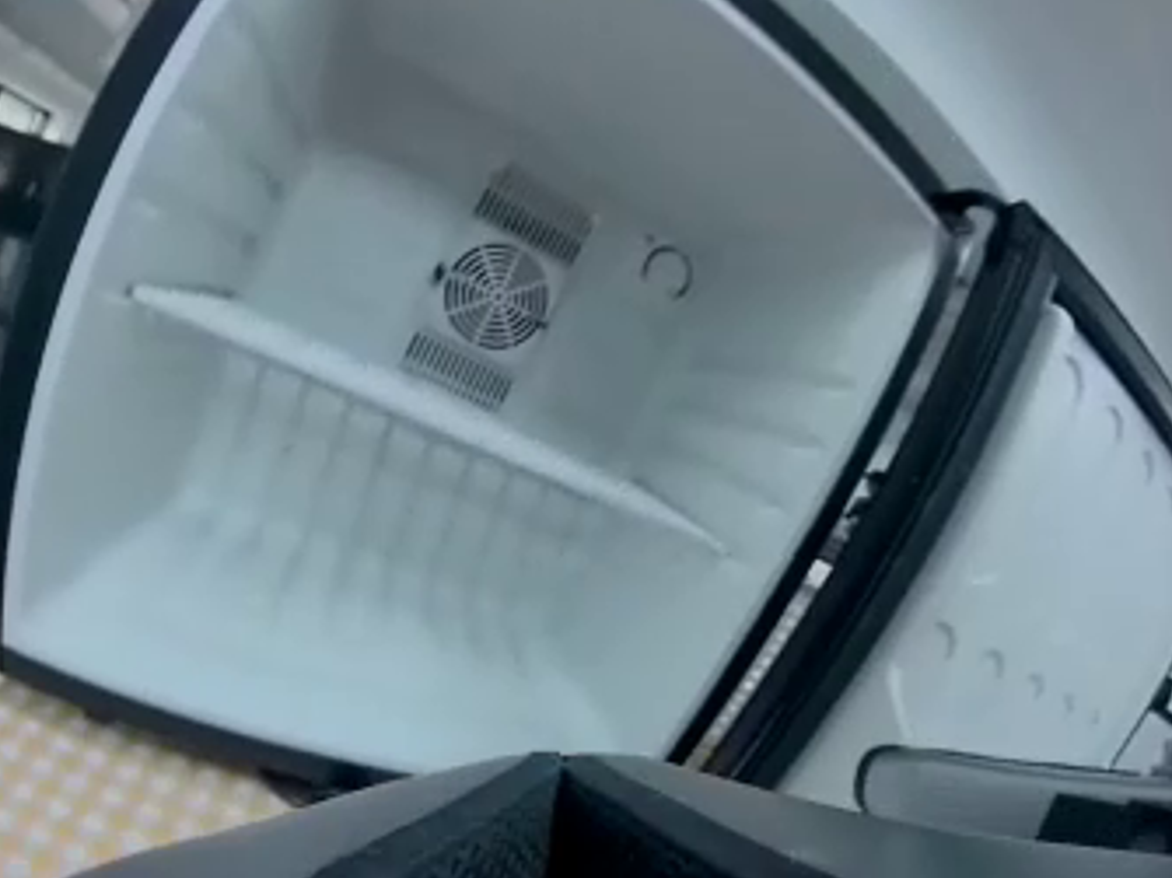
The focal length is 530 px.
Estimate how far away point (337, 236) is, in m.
0.351
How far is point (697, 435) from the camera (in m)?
0.396
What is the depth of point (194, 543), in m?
0.333
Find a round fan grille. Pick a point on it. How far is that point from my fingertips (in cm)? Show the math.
Where the fingertips would meet: pixel (585, 740), depth ≈ 11.0 cm
Round fan grille: pixel (491, 292), depth ≈ 38.4 cm
Forward = object depth - fingertip depth = 38.4 - 11.0 = 27.4 cm
Right of the fingertips ≈ -5.2 cm
Down from the fingertips ≈ -21.0 cm
Distance = √(forward² + right² + down²) = √(27.4² + (-5.2)² + (-21.0)²) = 34.9 cm
